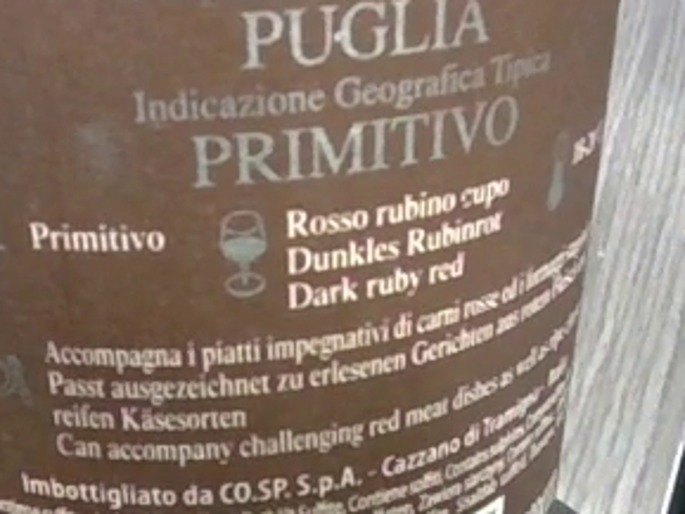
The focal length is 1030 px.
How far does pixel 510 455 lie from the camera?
0.090 metres

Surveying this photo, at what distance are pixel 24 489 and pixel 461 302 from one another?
1.47 inches

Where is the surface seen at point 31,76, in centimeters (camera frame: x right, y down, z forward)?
(-2.0, -1.1, 6.6)

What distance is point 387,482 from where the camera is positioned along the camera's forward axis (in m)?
0.081

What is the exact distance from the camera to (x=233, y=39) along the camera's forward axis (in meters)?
0.065

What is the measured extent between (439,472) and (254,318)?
22mm

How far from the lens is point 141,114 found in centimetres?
6.6

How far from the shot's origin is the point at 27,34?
0.065 metres

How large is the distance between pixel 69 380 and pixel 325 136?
2.6 cm

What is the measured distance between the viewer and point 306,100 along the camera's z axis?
0.222 feet

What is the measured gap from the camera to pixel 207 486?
0.253ft

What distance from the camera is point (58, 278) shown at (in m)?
0.071

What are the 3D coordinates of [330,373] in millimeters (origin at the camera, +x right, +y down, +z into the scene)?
(-1, 9, 76)

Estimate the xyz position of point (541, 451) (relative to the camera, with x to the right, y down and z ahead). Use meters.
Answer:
(0.018, 0.018, 0.096)

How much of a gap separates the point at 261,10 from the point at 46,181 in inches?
0.72

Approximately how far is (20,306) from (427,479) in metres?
0.035

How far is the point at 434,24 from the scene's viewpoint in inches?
2.76

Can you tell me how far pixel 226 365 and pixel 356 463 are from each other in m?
0.014
